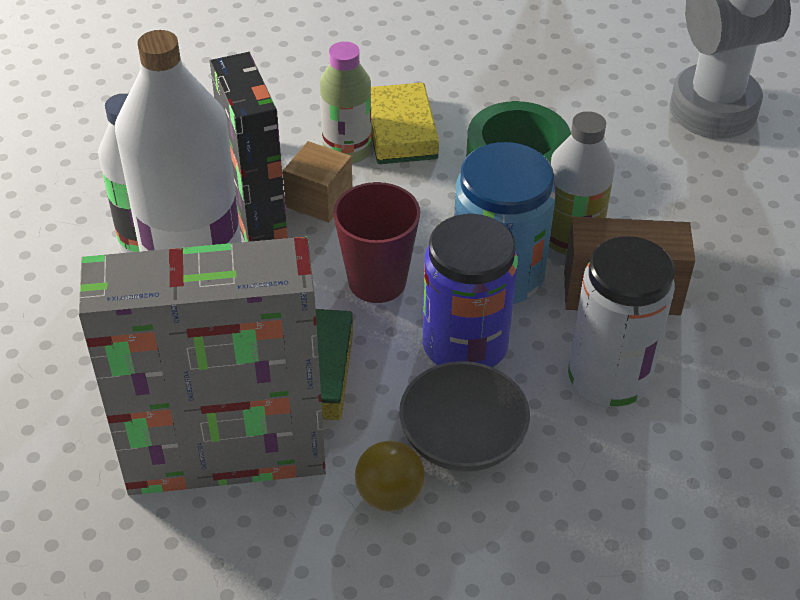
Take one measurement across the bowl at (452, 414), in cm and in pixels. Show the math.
Real size ≈ 10.9 cm
Edge pixels: (399, 409), (528, 423)
Apparent size = √((528 - 399)² + (423 - 409)²) = 130 px
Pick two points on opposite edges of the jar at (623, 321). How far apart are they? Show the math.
Real size ≈ 7.2 cm
Edge pixels: (577, 312), (663, 330)
Apparent size = √((663 - 577)² + (330 - 312)²) = 88 px
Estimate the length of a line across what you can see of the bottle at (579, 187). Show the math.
Real size ≈ 4.9 cm
Edge pixels: (556, 187), (610, 189)
Apparent size = √((610 - 556)² + (189 - 187)²) = 54 px
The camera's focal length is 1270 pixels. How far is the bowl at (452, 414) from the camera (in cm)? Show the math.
Distance = focal length × real size / apparent size = 1270 × 10.9 / 130 = 106.5 cm
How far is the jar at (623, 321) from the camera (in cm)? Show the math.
Distance = focal length × real size / apparent size = 1270 × 7.2 / 88 = 103.9 cm
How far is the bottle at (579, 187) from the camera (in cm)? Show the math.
Distance = focal length × real size / apparent size = 1270 × 4.9 / 54 = 115.2 cm
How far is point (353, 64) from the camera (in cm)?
124.2
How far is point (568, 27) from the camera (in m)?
1.483
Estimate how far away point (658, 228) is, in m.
1.155
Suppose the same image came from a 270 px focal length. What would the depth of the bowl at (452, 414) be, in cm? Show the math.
Distance = focal length × real size / apparent size = 270 × 10.9 / 130 = 22.6 cm
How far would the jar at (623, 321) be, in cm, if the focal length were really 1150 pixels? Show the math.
Distance = focal length × real size / apparent size = 1150 × 7.2 / 88 = 94.1 cm
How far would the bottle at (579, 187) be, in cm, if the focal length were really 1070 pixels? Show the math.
Distance = focal length × real size / apparent size = 1070 × 4.9 / 54 = 97.1 cm
